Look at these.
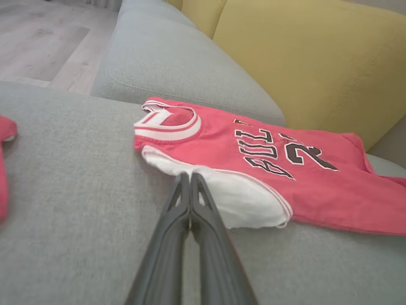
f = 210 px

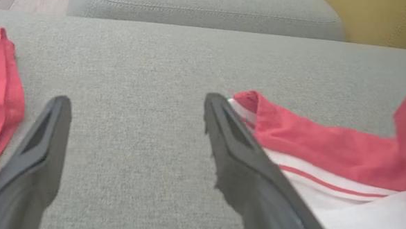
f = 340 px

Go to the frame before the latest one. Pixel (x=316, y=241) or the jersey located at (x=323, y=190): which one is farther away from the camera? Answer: From the camera's viewpoint, the farther of pixel (x=316, y=241) and the jersey located at (x=323, y=190) is the jersey located at (x=323, y=190).
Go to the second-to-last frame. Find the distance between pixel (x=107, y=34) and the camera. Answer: The camera depth at pixel (x=107, y=34) is 190.3 cm.
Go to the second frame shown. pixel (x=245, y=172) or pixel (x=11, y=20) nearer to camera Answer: When pixel (x=245, y=172) and pixel (x=11, y=20) are compared by distance to the camera, the closer is pixel (x=245, y=172).
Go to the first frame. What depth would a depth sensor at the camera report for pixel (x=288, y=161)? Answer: Measured from the camera, pixel (x=288, y=161) is 29.6 cm away.
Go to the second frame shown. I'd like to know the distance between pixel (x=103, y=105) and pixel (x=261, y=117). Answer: The Euclidean distance from pixel (x=103, y=105) to pixel (x=261, y=117) measures 12.7 cm.
